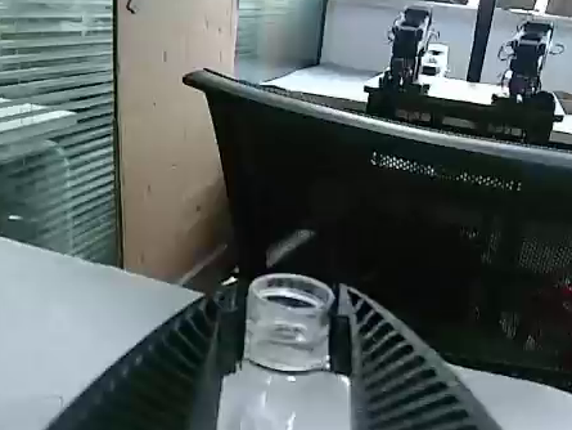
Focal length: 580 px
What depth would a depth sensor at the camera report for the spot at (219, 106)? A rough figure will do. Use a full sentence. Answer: The distance between the camera and the spot at (219, 106) comes out to 56 cm.
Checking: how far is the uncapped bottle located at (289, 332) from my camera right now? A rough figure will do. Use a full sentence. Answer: The camera depth at the uncapped bottle located at (289, 332) is 13 cm.
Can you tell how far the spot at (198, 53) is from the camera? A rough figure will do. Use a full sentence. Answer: The picture puts the spot at (198, 53) at a depth of 121 cm.
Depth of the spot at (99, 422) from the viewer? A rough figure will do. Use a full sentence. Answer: The camera depth at the spot at (99, 422) is 9 cm.
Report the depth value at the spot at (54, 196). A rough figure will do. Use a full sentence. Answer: Measured from the camera, the spot at (54, 196) is 100 cm away.
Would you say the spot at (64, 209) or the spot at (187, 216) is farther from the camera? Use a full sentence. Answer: Between the spot at (64, 209) and the spot at (187, 216), the greater distance from the camera belongs to the spot at (187, 216).
